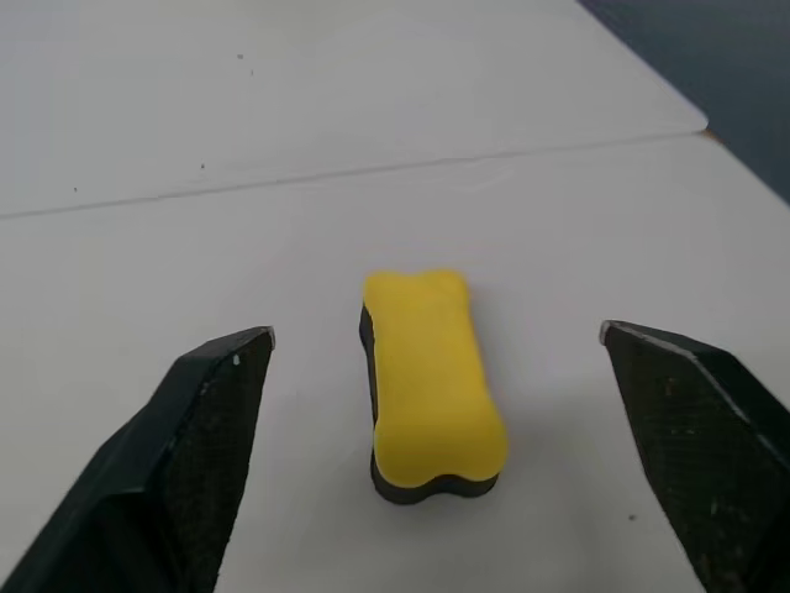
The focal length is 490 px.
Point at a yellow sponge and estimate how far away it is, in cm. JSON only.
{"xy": [428, 379], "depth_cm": 14.0}
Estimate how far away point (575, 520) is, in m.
0.13
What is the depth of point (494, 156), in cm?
24.7
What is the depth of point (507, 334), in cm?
17.0
